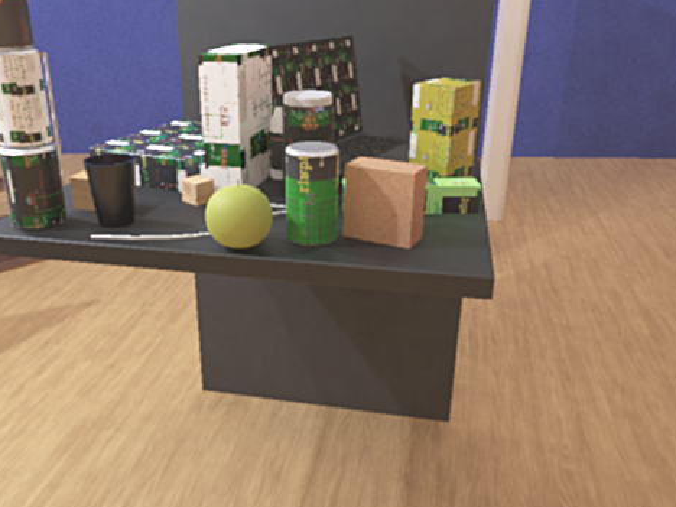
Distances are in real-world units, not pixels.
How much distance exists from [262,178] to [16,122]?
40.4 cm

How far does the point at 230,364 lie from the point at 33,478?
572mm

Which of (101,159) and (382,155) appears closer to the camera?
(101,159)

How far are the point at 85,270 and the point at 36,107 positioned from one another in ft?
6.382

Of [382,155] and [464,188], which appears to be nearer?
[464,188]

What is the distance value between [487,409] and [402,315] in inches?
15.82

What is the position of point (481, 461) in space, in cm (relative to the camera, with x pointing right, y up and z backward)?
(35.3, -51.3, -164.3)

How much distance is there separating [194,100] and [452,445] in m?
1.076

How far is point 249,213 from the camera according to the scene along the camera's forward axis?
78.5cm

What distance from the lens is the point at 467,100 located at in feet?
3.293

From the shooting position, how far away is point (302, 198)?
0.809 meters

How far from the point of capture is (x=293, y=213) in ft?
2.701

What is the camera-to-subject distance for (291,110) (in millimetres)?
992

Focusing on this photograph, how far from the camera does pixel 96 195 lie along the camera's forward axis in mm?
865

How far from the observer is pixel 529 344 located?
2188 mm

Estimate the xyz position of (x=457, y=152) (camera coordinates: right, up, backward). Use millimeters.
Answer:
(181, 154, -1020)

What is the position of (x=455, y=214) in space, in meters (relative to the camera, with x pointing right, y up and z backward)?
(0.169, 0.056, -0.966)

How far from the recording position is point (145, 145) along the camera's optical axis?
1.110m

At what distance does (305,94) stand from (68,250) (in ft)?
1.378

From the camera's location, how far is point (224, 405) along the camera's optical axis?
1820 millimetres
